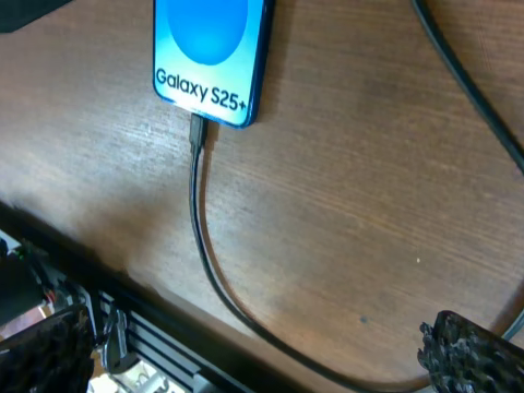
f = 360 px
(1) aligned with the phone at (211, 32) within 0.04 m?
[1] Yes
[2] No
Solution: 2
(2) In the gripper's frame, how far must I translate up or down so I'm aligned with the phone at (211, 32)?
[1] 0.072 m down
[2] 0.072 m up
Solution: 2
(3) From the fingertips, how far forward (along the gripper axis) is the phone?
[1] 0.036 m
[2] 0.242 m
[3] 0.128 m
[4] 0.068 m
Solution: 3
